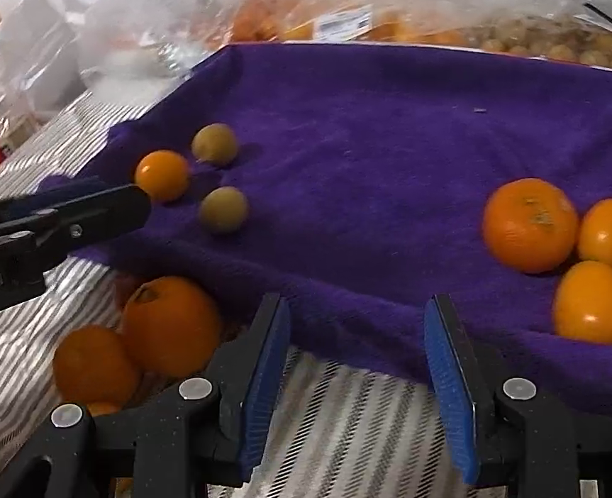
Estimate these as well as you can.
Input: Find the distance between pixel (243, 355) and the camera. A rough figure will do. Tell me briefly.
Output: Estimated at 95 mm.
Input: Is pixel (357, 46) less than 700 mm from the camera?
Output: Yes.
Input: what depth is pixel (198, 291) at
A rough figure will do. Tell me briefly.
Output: About 172 mm.
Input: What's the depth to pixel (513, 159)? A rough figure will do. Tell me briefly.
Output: Around 215 mm.
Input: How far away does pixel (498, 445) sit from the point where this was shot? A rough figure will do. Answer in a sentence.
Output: I'd estimate 69 mm.
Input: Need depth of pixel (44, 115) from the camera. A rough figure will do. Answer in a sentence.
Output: I'd say 539 mm.
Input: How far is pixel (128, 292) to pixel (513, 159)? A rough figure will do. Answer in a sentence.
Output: The distance is about 208 mm.
